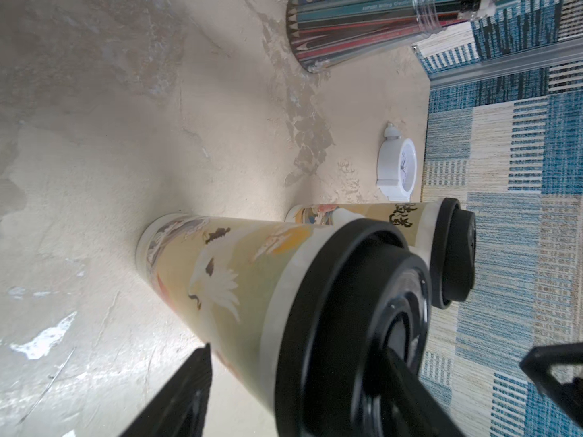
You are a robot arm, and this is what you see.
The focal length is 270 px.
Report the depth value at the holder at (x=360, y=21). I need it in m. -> 0.257 meters
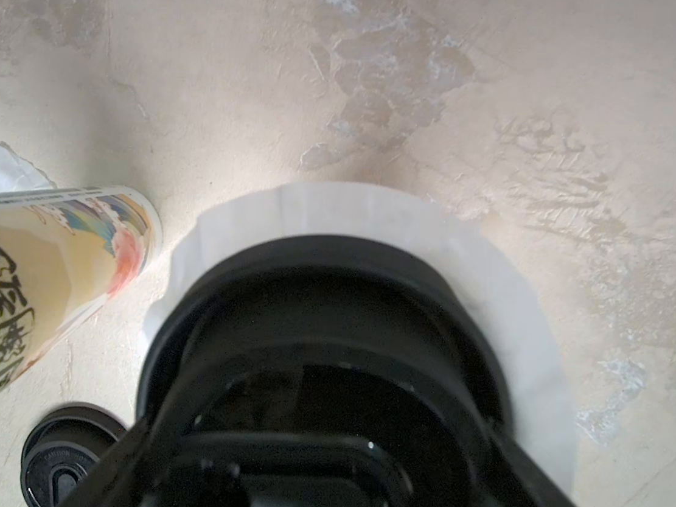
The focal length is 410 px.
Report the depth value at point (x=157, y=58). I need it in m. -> 0.244 meters
